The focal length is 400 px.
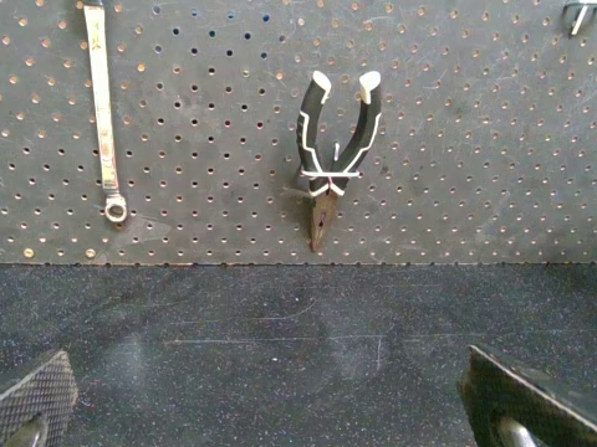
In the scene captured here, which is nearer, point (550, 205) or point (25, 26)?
point (25, 26)

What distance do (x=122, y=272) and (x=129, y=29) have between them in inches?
7.84

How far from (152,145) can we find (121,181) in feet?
0.136

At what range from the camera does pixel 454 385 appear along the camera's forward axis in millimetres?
288

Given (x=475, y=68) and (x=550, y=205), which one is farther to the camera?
(x=550, y=205)

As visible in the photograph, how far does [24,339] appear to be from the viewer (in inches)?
10.56

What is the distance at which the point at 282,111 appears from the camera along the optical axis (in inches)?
12.71

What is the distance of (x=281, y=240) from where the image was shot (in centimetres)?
37.5

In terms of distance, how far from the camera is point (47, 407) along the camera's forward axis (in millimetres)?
79

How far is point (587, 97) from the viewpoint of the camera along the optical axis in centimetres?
36.8

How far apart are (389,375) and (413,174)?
0.175 m

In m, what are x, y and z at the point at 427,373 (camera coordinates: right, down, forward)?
(0.090, 0.106, 0.294)

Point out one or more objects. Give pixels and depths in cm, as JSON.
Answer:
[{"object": "wrench", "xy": [101, 113], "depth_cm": 29.2}]

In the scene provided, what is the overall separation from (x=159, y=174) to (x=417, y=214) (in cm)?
23.6

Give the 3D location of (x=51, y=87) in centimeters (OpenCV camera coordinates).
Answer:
(-18.2, -10.1, 28.0)

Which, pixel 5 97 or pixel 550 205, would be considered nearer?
pixel 5 97

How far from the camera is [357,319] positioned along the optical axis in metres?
0.331

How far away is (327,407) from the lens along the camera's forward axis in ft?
0.850
